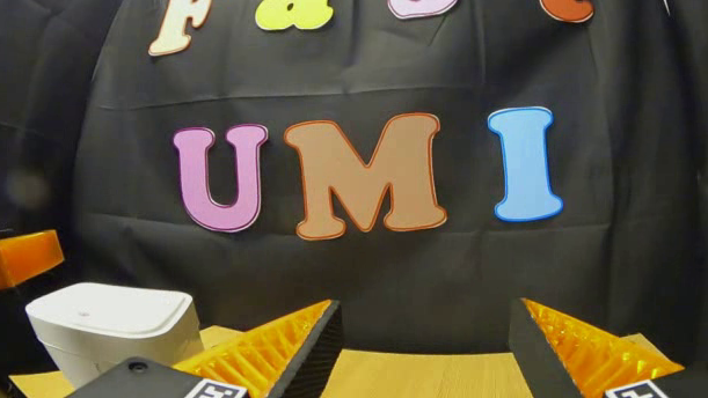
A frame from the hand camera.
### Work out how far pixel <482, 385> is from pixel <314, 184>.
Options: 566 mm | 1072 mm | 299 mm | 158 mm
566 mm

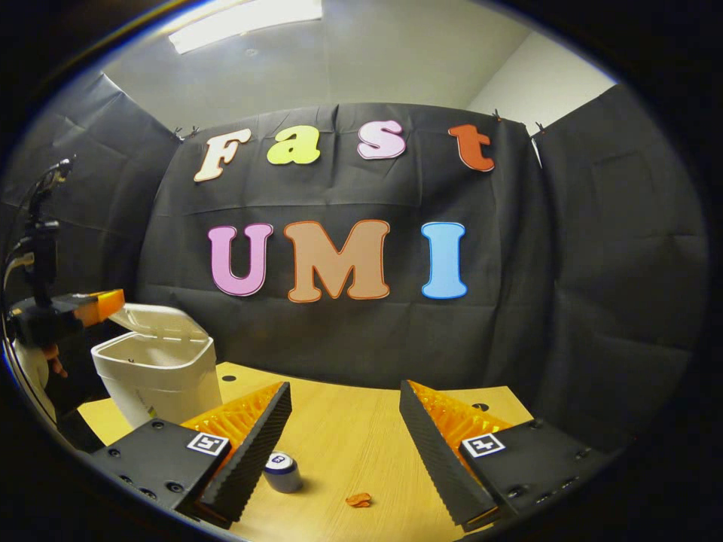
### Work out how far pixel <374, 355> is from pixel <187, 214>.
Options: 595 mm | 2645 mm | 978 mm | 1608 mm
978 mm

